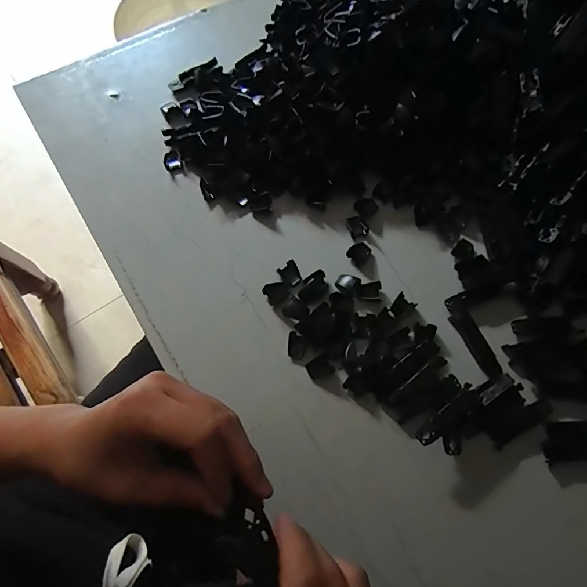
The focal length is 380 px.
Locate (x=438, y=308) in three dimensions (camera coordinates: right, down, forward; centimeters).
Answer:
(13.8, 1.5, 36.7)

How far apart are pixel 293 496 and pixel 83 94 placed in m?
0.473

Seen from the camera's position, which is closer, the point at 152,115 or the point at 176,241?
the point at 176,241

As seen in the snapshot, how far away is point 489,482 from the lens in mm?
323

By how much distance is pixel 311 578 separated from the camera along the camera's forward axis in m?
0.174

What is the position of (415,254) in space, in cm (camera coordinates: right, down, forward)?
(12.3, -3.9, 38.8)

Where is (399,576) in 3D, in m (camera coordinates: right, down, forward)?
(0.083, 0.220, 0.298)

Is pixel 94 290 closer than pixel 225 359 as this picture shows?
No

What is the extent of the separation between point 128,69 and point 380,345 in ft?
1.402

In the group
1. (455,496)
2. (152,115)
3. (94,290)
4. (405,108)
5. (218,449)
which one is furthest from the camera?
(94,290)

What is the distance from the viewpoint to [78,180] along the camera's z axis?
40.5 centimetres

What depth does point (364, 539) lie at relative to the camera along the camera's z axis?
0.987 feet

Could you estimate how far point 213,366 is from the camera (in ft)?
1.134

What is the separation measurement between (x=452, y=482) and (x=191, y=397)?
0.241m

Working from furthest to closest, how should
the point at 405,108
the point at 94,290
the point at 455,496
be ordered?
the point at 94,290 → the point at 405,108 → the point at 455,496

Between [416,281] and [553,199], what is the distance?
148mm

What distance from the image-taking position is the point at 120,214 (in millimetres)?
390

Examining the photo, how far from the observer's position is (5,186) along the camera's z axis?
105.0cm

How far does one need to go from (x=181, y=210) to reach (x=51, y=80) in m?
0.232

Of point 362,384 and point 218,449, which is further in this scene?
point 362,384

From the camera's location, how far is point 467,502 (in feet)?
1.046

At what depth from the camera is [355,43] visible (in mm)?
374

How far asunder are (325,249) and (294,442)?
184 millimetres
